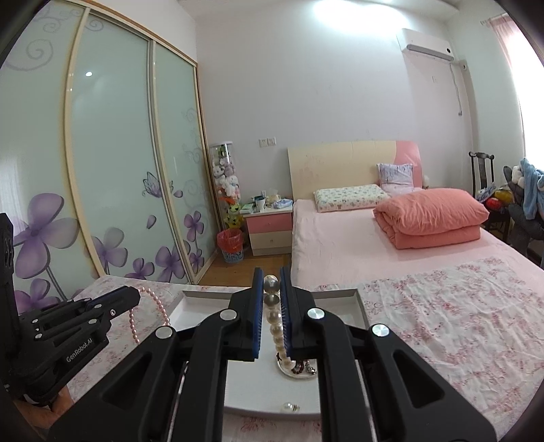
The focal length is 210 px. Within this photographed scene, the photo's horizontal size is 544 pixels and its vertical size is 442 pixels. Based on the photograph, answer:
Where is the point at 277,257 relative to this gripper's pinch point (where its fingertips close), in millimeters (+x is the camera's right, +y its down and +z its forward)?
(62, 324, 1918)

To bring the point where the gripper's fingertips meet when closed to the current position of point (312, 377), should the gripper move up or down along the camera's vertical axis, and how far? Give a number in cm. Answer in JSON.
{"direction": "down", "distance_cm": 16.1}

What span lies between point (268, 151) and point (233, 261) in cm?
120.6

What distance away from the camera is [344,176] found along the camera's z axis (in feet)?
6.73

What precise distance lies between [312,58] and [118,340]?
8.504 feet

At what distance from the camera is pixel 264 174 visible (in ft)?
7.36

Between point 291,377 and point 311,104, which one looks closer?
point 291,377

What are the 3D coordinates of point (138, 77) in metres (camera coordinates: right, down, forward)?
(-1.003, -1.078, 1.060)

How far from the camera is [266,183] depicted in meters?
2.27

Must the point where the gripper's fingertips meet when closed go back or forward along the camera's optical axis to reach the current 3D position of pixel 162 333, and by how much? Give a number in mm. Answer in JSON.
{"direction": "back", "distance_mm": 67}

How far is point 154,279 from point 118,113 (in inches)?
45.77

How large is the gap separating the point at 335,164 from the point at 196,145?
146.4 centimetres

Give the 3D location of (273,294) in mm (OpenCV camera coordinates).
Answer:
(1, 43, 116)

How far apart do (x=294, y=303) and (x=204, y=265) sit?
203.2 centimetres

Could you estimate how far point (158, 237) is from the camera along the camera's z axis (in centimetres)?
138.4

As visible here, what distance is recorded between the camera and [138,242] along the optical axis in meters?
1.17

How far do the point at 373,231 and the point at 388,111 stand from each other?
1.52 meters

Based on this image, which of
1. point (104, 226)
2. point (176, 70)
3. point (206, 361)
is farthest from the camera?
point (176, 70)

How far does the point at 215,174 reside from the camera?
2.10m

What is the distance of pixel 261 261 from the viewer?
2.02 meters

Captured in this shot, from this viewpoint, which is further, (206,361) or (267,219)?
(267,219)

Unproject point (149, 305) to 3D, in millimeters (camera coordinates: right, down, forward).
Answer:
(-273, 188, 384)

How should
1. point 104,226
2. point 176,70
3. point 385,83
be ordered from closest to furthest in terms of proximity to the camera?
point 104,226 < point 176,70 < point 385,83

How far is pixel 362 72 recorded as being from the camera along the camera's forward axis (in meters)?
1.72

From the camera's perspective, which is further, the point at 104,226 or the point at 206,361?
the point at 104,226

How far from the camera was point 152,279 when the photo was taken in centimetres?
125.1

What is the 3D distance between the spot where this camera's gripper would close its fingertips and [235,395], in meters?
0.20
